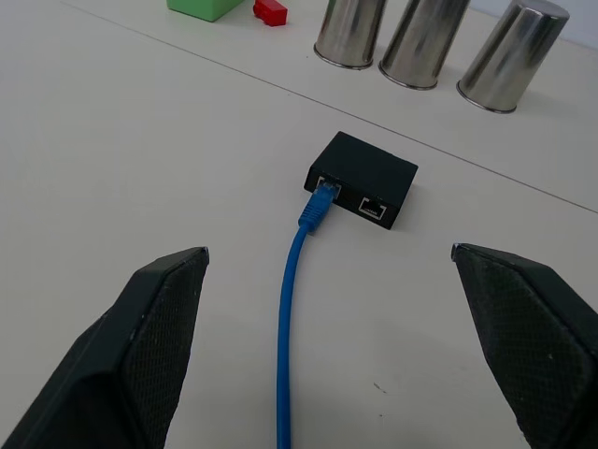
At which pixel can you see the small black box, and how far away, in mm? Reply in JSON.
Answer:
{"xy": [363, 179], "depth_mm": 210}

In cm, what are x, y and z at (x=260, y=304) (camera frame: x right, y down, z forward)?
(-1.5, 3.5, 16.3)

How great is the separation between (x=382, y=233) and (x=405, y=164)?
0.161ft

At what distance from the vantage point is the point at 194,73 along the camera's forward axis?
0.975 feet

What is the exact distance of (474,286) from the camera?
0.093m

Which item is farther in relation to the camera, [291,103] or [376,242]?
[291,103]

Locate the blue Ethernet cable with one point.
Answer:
[288,319]

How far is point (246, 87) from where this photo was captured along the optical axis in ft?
0.974

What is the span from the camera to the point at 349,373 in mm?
149

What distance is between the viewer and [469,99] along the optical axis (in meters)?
0.353

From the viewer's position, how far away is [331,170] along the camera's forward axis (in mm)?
209

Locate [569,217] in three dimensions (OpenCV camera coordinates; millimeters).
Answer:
(196, -5, 260)

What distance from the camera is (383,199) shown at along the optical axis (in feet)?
0.662

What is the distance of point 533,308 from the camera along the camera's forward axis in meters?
0.069

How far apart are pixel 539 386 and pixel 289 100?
26.6 centimetres

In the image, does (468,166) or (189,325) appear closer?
(189,325)

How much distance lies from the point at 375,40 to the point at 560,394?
35.0 centimetres

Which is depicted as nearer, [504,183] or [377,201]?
[377,201]

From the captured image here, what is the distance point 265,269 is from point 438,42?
0.902ft
